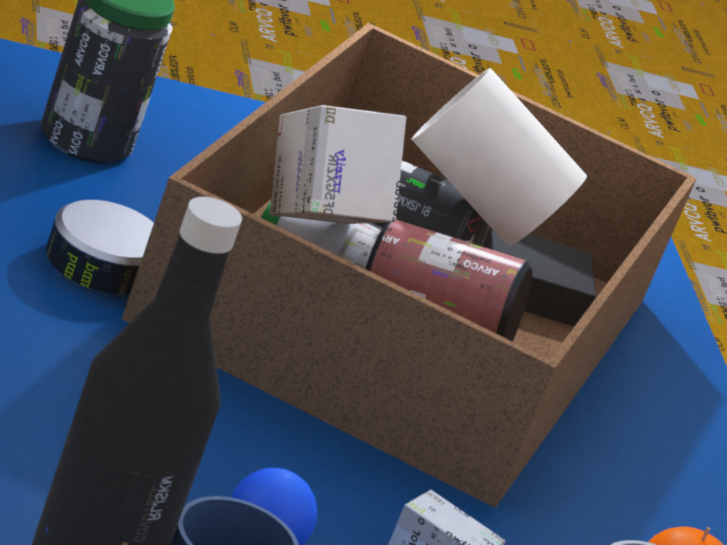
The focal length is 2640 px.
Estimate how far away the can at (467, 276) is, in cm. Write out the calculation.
True size ≈ 11.9 cm
Edge pixels: (379, 235), (525, 304)
Apparent size = √((525 − 379)² + (304 − 235)²) = 161 px
Distance from the camera = focal length × true size ÷ apparent size = 2640 × 11.9 ÷ 161 = 195.1 cm
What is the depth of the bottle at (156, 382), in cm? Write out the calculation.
True size ≈ 7.5 cm
Edge pixels: (92, 361), (220, 403)
Apparent size = √((220 − 92)² + (403 − 361)²) = 135 px
Distance from the camera = focal length × true size ÷ apparent size = 2640 × 7.5 ÷ 135 = 146.7 cm
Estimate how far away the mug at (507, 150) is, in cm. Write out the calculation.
True size ≈ 7.9 cm
Edge pixels: (461, 193), (539, 122)
Apparent size = √((539 − 461)² + (193 − 122)²) = 105 px
Distance from the camera = focal length × true size ÷ apparent size = 2640 × 7.9 ÷ 105 = 198.6 cm
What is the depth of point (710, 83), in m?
4.702
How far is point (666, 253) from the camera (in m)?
2.280
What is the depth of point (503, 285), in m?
1.884
